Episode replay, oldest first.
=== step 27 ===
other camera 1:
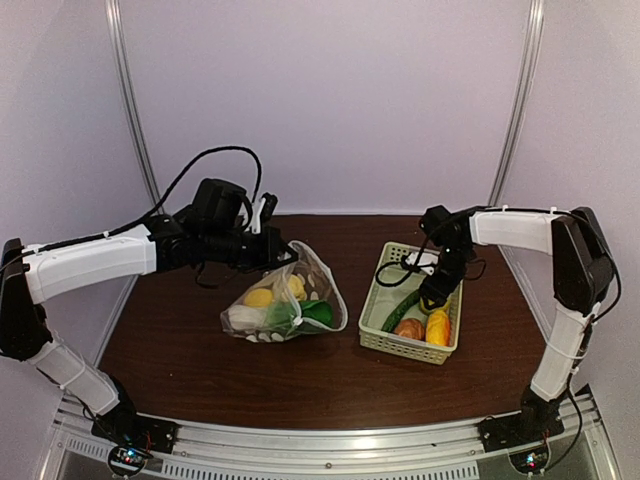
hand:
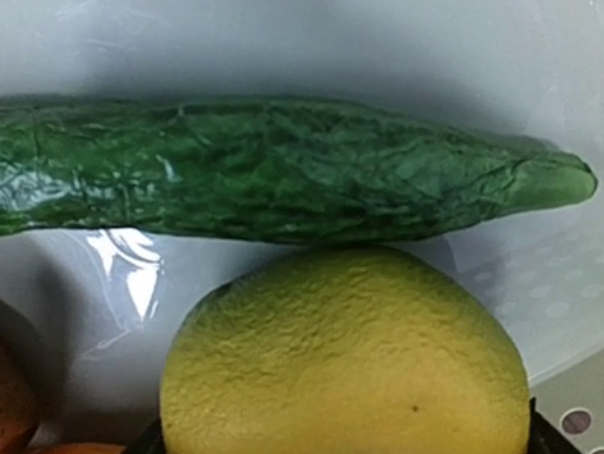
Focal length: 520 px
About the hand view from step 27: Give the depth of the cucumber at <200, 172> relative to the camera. 8.4 centimetres
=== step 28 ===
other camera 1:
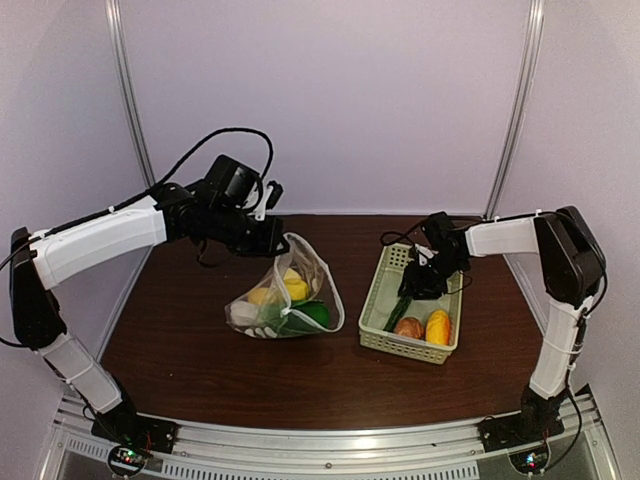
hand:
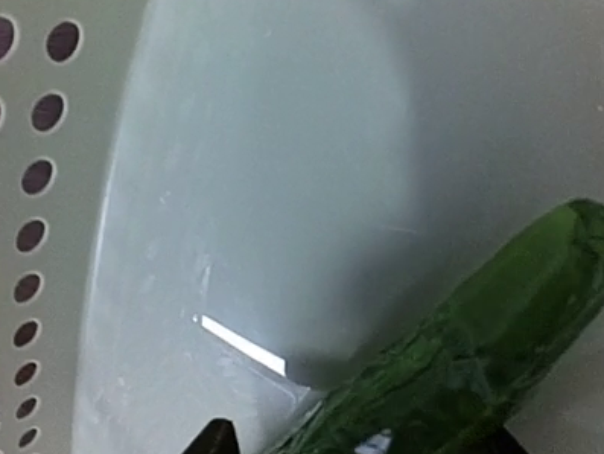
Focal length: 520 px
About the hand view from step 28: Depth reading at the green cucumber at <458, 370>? 7.4 centimetres
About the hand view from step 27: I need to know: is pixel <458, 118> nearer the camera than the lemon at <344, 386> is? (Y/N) N
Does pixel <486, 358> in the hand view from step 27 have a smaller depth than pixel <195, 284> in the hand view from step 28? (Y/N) Y
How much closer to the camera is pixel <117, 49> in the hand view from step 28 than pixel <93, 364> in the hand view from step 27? 3.1 centimetres
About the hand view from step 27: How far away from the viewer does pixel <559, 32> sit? 10.0 centimetres
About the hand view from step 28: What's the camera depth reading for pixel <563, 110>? 7.5 centimetres
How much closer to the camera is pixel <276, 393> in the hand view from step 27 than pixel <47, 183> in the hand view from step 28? 2.6 centimetres
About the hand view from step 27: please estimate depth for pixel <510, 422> 7.9 centimetres
